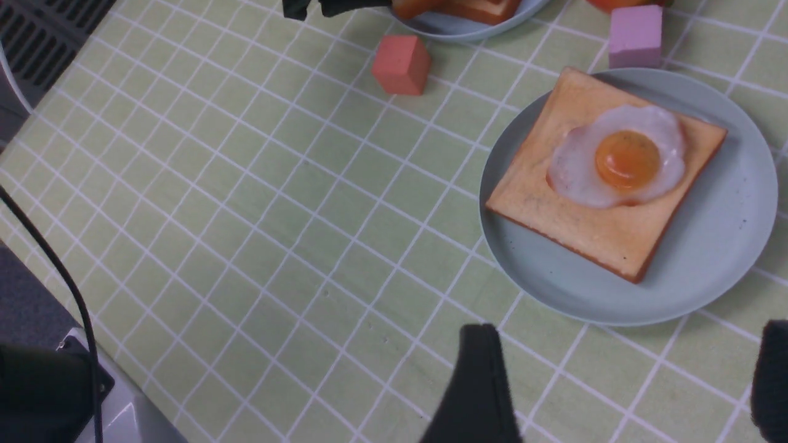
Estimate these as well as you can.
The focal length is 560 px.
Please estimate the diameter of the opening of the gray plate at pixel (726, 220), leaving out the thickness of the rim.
178 mm
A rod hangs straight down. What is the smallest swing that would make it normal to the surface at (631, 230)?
9°
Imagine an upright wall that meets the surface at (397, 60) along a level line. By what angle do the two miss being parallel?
90°
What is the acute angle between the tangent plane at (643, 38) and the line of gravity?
87°
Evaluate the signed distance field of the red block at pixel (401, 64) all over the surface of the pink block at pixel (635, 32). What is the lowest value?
148 mm
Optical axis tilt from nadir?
32°
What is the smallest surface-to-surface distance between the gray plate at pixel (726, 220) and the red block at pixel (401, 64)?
92 mm
